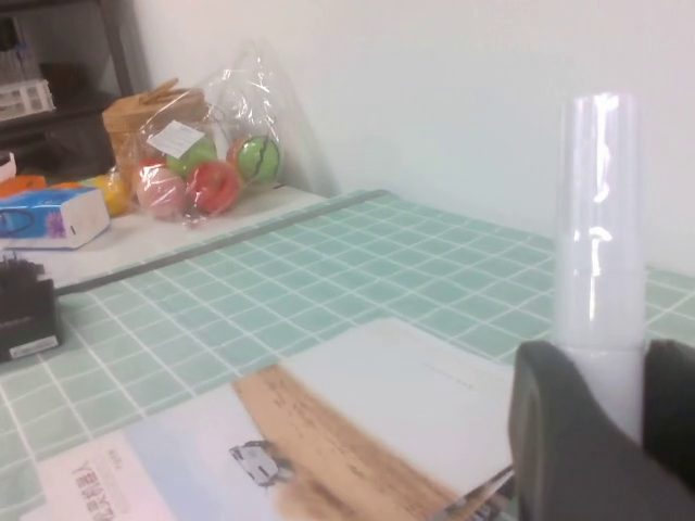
Give me the range from the camera to the spot at x=684, y=215.
61.2 cm
From the camera, how far is the spot at x=185, y=197?
100.1 cm
What distance is the spot at x=201, y=338 from the camera at?
60.8 cm
So is the spot at x=260, y=80 further from the camera than 300 cm, would you say? True or false?
false
Depth-wise, the spot at x=330, y=393 or the spot at x=169, y=150: which comes first?
the spot at x=330, y=393
how far away is the spot at x=72, y=279 from the camera in this shot
79.4 cm
Report the point-to-point distance between the spot at x=260, y=80 and the spot at x=185, y=197.
30.1 cm
